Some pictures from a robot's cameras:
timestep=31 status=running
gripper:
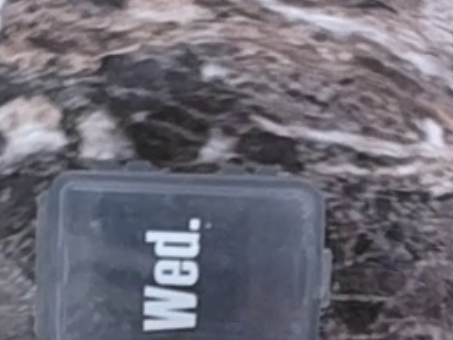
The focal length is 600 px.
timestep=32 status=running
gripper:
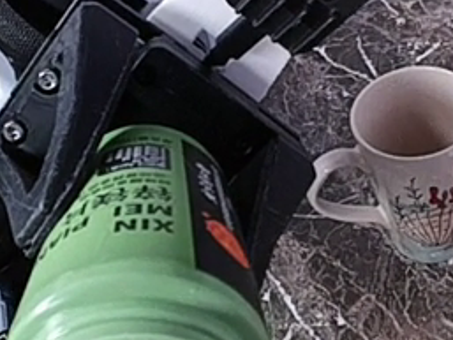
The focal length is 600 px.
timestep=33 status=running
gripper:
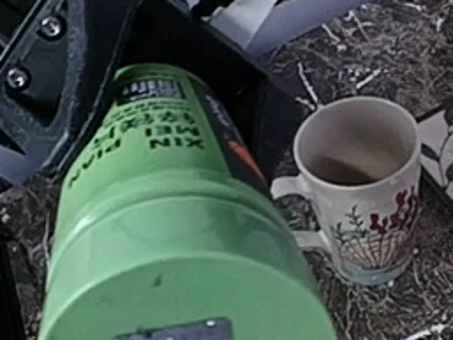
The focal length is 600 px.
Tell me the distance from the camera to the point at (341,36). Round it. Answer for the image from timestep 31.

4 in

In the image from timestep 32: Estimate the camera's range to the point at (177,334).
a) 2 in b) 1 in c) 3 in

c

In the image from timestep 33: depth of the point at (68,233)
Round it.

4 in

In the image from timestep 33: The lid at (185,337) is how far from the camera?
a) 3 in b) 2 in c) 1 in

a

